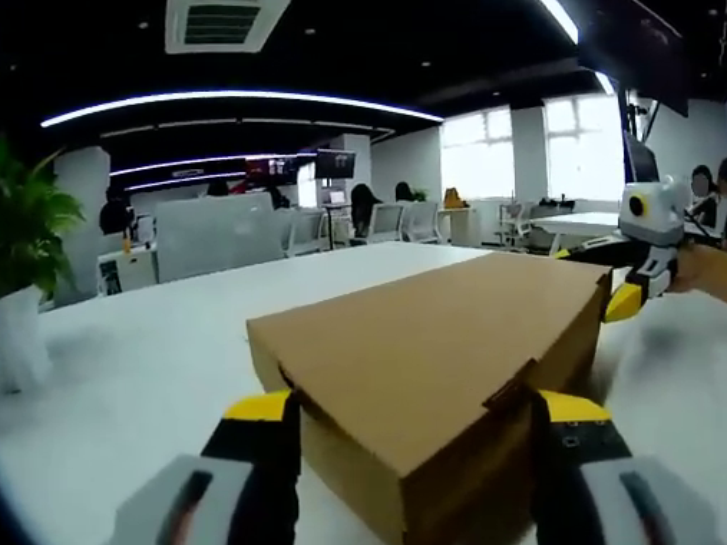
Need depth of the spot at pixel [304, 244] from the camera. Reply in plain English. Its depth is about 2.84 m.
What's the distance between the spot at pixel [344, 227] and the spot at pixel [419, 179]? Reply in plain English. It comes to 2.70 m.
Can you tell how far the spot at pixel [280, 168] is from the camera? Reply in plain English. The depth is 3.24 m.
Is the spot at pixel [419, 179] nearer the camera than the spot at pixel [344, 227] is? no
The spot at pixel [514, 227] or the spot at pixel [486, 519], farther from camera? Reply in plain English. It would be the spot at pixel [514, 227].
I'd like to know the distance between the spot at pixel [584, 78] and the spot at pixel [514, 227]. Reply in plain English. Straight line: 2.69 m.
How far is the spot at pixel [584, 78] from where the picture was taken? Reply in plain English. Looks like 2.81 m.
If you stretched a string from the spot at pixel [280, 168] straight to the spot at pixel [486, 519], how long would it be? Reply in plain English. Best guess: 3.55 m.
